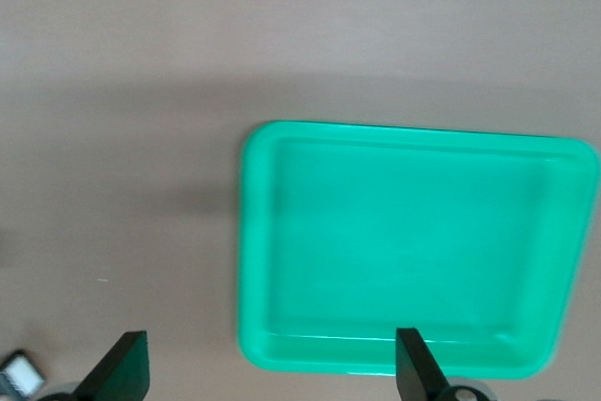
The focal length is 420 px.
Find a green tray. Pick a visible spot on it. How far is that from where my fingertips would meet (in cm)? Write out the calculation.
Where the fingertips would meet: pixel (272, 336), depth: about 16.4 cm
Green tray: pixel (447, 235), depth: about 42.7 cm
Forward = object depth - fingertip depth = 42.7 - 16.4 = 26.3 cm
Right of the fingertips: about 16.1 cm
Down from the fingertips: about -0.7 cm
Distance = sqrt(forward^2 + right^2 + down^2) = sqrt(26.3^2 + 16.1^2 + (-0.7)^2) = 30.8 cm
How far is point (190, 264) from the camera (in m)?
0.433
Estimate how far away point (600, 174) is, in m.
0.385
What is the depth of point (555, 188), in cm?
41.1
